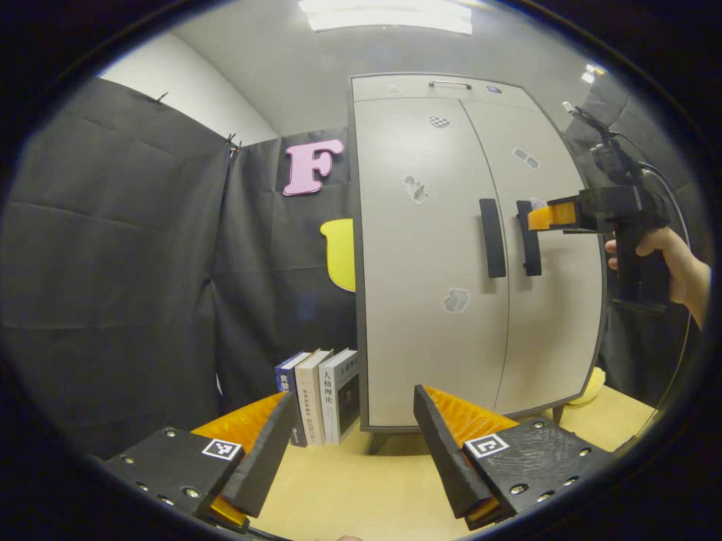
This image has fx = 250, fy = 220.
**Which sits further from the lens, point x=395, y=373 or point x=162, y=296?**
point x=162, y=296

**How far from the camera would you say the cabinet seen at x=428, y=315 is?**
roughly 40.7 cm

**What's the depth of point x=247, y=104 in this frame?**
roughly 166.3 cm

